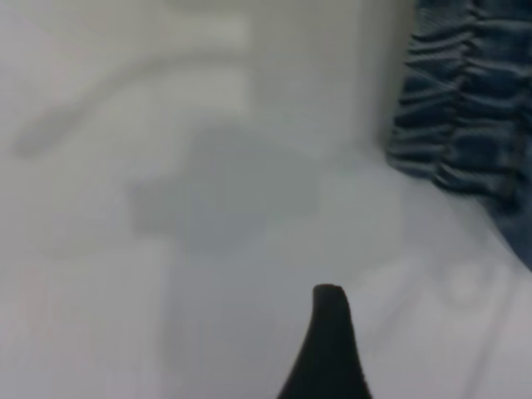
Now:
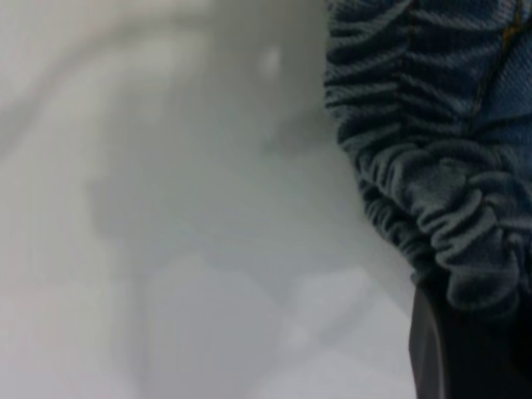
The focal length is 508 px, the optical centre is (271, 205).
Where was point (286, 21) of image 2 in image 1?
out of view
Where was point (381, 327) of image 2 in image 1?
[442, 212]
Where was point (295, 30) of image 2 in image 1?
out of view
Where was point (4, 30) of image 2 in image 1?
out of view
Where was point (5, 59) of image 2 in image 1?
out of view
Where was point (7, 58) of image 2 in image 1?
out of view
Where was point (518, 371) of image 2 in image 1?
on the gripper
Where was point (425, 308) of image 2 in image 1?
on the gripper
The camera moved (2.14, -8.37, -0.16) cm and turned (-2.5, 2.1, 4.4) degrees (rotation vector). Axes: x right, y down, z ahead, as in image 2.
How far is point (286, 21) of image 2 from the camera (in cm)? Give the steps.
Match in image 1: out of view, so can't triangulate
Depth ≈ 23.4 cm
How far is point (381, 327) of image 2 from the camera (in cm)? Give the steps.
Match in image 1: (442, 212)
Lens distortion: small
Corrected for the turn = (442, 212) rotated by (2.5, -2.1, -4.4) degrees = (421, 178)
Shift in y = 178 - 327 = -149 px
Pixels from centre = 178 - 205 = -27 px
Depth = (focal length * move down - pixels from centre * move ahead) / shift = (508 * (-8.37) - (-27) * (-0.16)) / (-149) = (-4251.96 - 4.32) / (-149) = -4256.28 / (-149) = 28.6 cm
